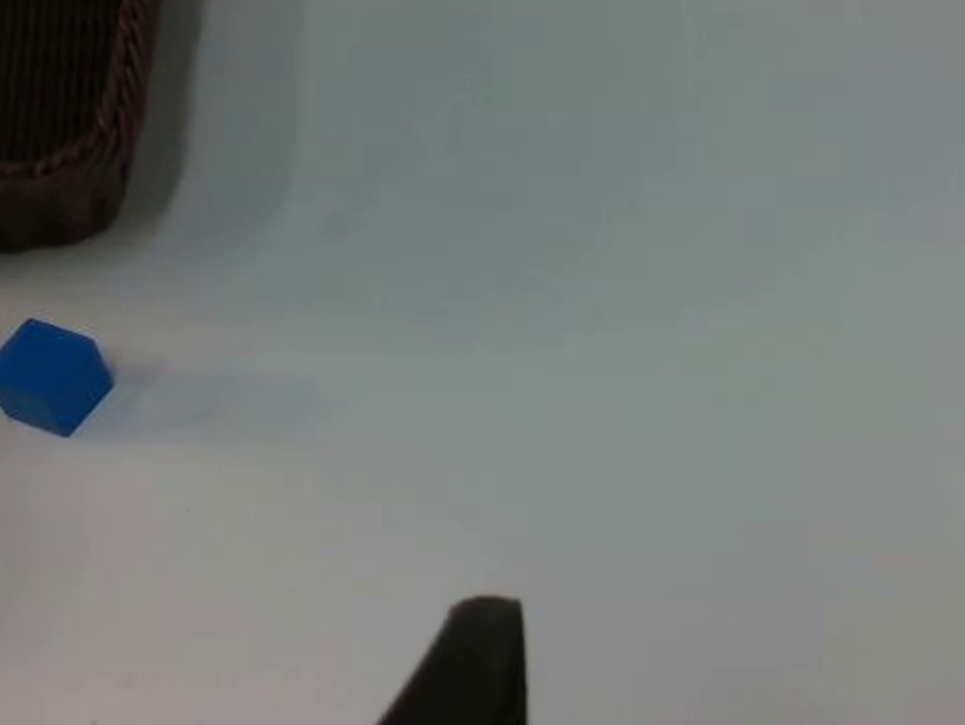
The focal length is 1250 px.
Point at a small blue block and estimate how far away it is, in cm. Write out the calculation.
Pixel: (48, 374)
Opposite edges: (12, 418), (83, 336)
Size in pixels = √((83 − 12)² + (418 − 336)²) = 108 px
True size ≈ 4.3 cm
Depth = focal length × true size ÷ size in pixels = 1250 × 4.3 ÷ 108 = 49.8 cm
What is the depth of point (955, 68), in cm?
60.7
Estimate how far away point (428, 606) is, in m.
0.427
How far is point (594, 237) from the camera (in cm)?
54.0
